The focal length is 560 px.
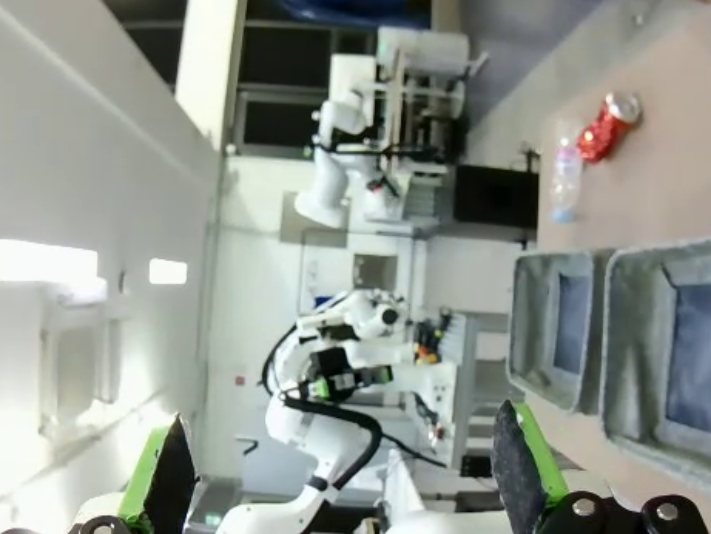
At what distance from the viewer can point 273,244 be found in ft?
19.24

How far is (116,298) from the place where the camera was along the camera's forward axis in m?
3.46

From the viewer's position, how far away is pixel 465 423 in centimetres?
201.6

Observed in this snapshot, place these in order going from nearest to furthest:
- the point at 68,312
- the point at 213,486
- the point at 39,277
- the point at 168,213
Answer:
the point at 39,277 → the point at 68,312 → the point at 168,213 → the point at 213,486

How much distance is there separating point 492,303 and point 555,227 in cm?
294.9

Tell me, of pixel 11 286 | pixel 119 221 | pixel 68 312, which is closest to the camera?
pixel 11 286

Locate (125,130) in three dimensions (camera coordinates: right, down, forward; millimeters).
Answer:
(-1537, -931, 3536)

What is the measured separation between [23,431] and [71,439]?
57.0cm

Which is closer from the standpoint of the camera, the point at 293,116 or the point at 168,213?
the point at 168,213

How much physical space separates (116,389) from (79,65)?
78.82 inches

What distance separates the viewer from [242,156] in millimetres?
6202

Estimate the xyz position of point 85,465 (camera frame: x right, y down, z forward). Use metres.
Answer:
(-1.556, 1.158, 2.899)

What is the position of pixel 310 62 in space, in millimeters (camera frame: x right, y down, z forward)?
(-527, -2539, 6726)

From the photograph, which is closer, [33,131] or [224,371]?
[33,131]

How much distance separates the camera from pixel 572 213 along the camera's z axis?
2.949 ft

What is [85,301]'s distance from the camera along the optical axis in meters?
2.98

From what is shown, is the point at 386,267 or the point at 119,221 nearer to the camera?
the point at 119,221

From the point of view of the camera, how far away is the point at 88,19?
2733mm

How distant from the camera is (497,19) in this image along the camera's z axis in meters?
4.24

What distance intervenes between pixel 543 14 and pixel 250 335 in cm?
413.4

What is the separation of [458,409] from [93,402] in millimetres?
2245

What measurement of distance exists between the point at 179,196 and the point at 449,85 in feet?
8.70

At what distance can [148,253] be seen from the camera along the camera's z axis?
414.0 cm
